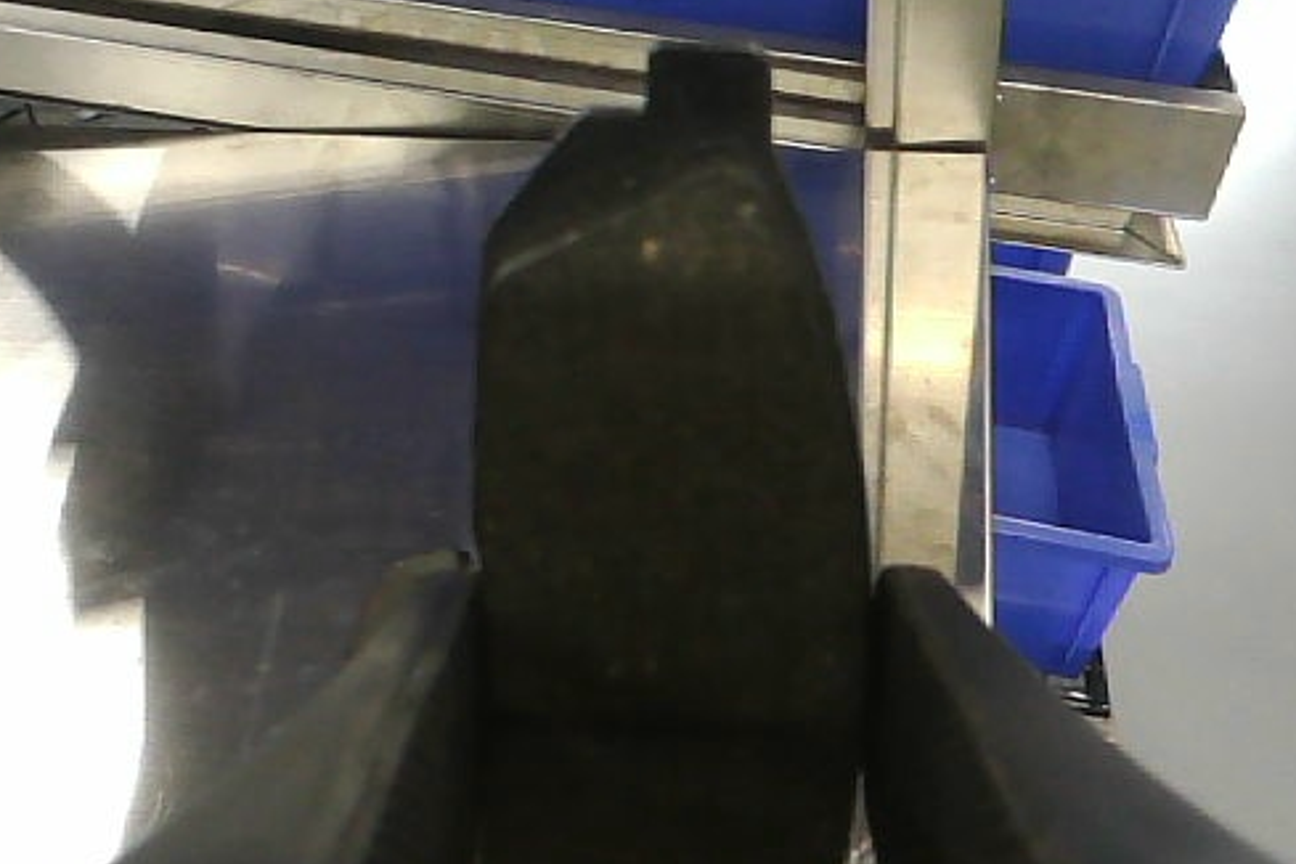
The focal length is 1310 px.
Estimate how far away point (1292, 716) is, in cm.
134.7
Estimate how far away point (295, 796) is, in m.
0.08
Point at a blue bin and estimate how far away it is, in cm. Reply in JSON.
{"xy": [1077, 552], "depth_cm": 110.4}
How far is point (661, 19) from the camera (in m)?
0.72
